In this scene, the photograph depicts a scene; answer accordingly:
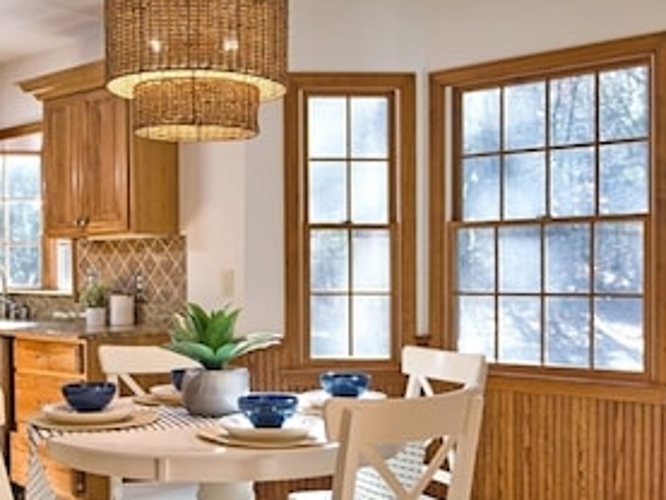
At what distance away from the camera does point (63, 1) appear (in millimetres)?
4743

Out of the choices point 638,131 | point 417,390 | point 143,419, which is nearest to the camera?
point 143,419

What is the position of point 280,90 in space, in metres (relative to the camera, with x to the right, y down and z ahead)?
(-0.17, -0.51, 2.98)

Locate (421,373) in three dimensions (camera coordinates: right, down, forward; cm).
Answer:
(32, 45, 341)

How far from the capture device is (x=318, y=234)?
474 cm

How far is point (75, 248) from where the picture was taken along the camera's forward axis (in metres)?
5.71

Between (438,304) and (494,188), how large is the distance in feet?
2.04

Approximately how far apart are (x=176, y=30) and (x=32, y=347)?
9.36ft

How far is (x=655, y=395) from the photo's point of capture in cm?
401

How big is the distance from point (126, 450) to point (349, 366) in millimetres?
2422

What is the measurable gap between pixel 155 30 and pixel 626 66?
2.31 m

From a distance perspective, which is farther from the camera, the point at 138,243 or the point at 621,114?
the point at 138,243

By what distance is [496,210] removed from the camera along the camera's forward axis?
4.53 meters

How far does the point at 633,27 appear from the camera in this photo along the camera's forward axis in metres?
4.11

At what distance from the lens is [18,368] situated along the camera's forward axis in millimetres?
5094

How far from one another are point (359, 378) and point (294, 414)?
26cm

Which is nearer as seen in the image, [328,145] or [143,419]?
[143,419]

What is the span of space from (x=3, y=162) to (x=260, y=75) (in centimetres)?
413

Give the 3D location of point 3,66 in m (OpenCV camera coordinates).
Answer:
(-2.22, -1.23, 6.22)

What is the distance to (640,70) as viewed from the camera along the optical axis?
4.13 m

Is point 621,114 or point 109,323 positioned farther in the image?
point 109,323

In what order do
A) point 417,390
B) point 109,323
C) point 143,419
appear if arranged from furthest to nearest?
point 109,323
point 417,390
point 143,419

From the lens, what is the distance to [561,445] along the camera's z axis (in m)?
4.26
